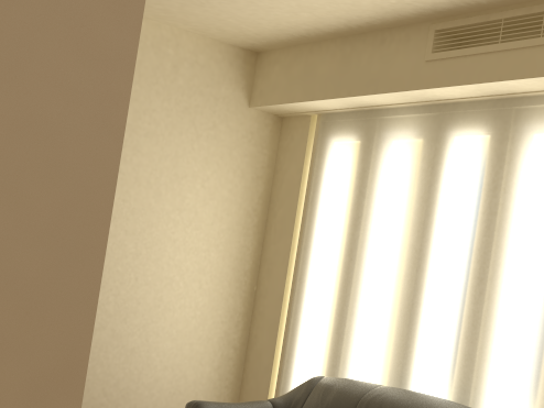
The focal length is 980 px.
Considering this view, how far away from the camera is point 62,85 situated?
0.57 meters

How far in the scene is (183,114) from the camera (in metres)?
6.71

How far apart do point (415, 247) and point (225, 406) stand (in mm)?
1462

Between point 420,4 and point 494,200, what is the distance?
114cm

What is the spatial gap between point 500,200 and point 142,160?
7.97ft

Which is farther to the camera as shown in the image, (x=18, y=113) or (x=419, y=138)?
(x=419, y=138)

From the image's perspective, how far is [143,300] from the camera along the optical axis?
657cm

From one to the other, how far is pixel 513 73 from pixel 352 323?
75.7 inches

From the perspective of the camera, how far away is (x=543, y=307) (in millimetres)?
5007

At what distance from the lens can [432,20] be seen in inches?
222

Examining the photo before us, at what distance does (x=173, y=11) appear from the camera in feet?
20.5

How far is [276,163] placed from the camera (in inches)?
282

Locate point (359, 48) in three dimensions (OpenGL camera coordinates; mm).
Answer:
(537, 956, -6118)

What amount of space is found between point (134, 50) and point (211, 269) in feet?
20.7

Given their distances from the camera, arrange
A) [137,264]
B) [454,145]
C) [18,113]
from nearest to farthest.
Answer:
[18,113] → [454,145] → [137,264]

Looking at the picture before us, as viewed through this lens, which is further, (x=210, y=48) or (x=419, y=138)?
(x=210, y=48)

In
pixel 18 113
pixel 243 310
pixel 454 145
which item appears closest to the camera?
pixel 18 113

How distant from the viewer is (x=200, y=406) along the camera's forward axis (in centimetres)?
557

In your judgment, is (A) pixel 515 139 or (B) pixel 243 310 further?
(B) pixel 243 310

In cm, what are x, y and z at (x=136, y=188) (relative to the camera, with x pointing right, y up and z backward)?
(-91, 10, -652)

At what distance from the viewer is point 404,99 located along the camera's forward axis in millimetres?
5938

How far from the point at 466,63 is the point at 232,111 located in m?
2.07

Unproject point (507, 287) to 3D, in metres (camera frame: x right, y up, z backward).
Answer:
(1.24, -0.44, -5.22)
